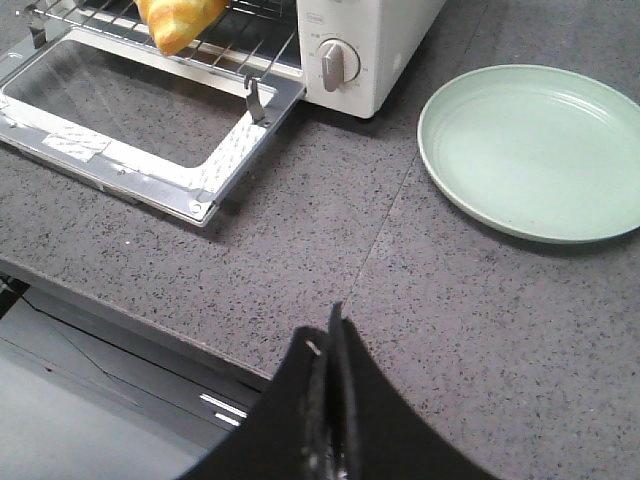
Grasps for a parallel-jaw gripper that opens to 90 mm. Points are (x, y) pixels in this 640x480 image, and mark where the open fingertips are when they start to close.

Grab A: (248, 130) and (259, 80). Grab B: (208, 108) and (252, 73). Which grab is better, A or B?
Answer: A

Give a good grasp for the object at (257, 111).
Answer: [[235, 107], [273, 102]]

